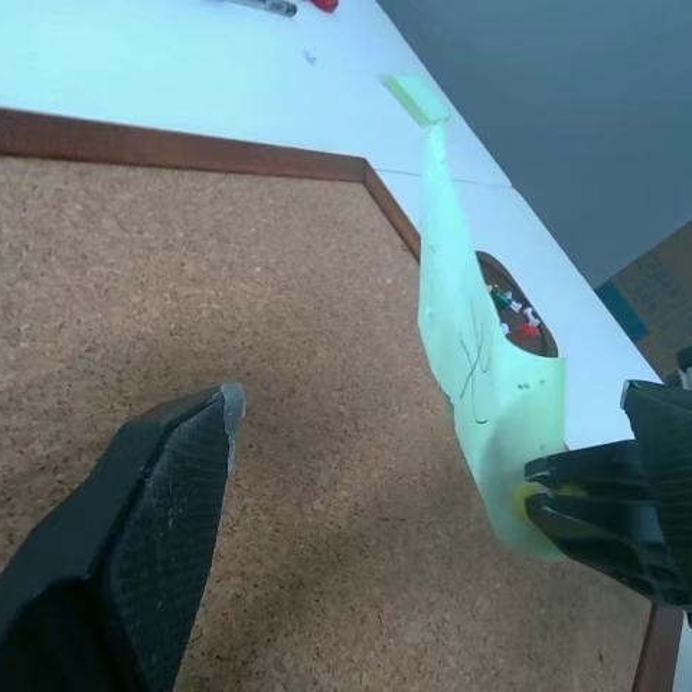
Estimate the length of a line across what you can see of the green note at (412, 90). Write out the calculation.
Physical size: about 5.2 cm
Endpoints: (399, 75), (438, 120)
Size in the image = sqrt((438 - 399)^2 + (120 - 75)^2) = 60 px
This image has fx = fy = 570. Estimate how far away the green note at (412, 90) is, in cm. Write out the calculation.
Distance = focal length * physical size / size in the image = 570 * 5.2 / 60 = 49.4 cm
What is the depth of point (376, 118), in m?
0.426
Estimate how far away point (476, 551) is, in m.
0.201
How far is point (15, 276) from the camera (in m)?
0.140
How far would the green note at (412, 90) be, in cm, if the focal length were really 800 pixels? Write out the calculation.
Distance = focal length * physical size / size in the image = 800 * 5.2 / 60 = 69.3 cm
